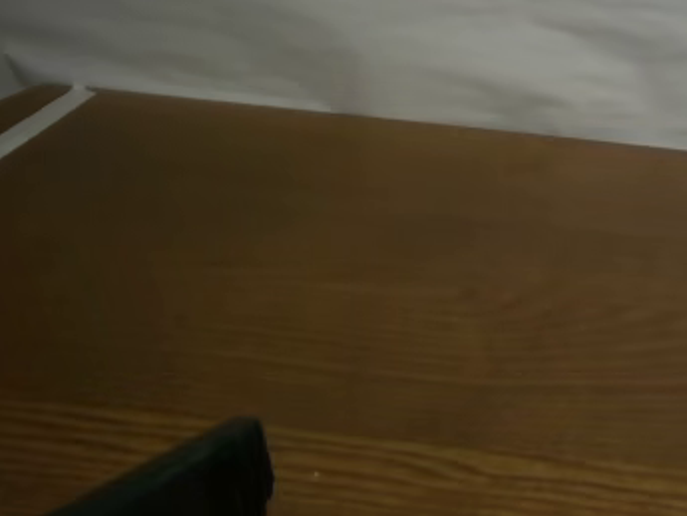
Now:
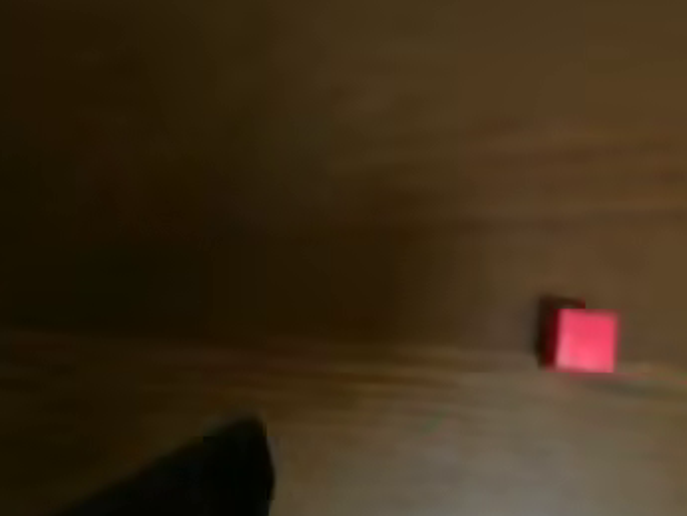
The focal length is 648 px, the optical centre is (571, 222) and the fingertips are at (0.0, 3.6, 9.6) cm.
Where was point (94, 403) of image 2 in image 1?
[450, 499]
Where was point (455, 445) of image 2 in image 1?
out of view
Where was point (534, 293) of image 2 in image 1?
out of view
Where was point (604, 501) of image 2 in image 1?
out of view
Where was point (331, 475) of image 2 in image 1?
out of view
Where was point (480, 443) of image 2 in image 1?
out of view
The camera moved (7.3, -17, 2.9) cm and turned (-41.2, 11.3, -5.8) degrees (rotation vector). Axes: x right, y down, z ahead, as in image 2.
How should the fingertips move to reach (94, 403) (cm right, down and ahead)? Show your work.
In image 1: (450, 499)
Lens distortion: small
Corrected for the turn = (450, 499) rotated by (41.2, -11.3, 5.8) degrees = (307, -10)
Parallax in y = -10 − 403 = -413 px
Pixels from centre = -10 − 222 = -232 px
Depth = (focal length × move down − pixels from centre × move ahead) / parallax = (648 × (-17) − (-232) × 2.9) / (-413) = (-11016 − (-672.8)) / (-413) = -10343.2 / (-413) = 25.0 cm
Right of the camera ≈ -18.7 cm
Down from the camera ≈ 7.0 cm
Offset = (right, down, depth) − fingertips = (-18.7, 7.0, 25.0) − (0.0, 3.6, 9.6) = (-18.7, 3.4, 15.4) cm
Would closing now pinch that exact spot? no
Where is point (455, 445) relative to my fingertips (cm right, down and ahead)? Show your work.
In image 1: out of view, so can't triangulate
Estimated depth ≈ 28.2 cm
Right of the camera = (x − centre x) × depth / focal length = (455 − 571) × 28.2 / 648 = -5.0 cm
Down from the camera = (y − centre y) × depth / focal length = (445 − 222) × 28.2 / 648 = 9.7 cm
Offset = (right, down, depth) − fingertips = (-5.0, 9.7, 28.2) − (0.0, 3.6, 9.6) = (-5.0, 6.1, 18.6) cm
Would closing now pinch that exact spot? no
